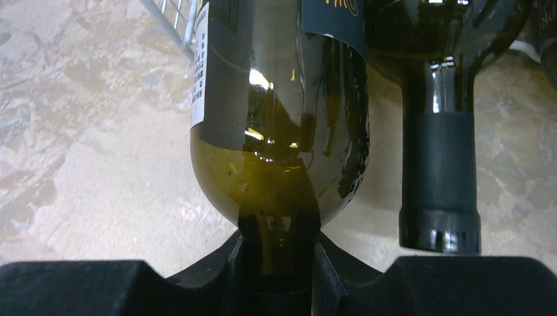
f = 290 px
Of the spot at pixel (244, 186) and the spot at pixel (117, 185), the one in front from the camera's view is the spot at pixel (244, 186).
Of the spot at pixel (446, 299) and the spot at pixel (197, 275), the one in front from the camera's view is the spot at pixel (446, 299).
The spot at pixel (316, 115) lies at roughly 94 mm from the camera.
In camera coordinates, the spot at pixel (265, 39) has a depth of 92 mm.
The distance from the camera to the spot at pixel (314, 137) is 94 mm.
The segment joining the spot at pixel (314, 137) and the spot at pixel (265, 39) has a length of 35 mm.
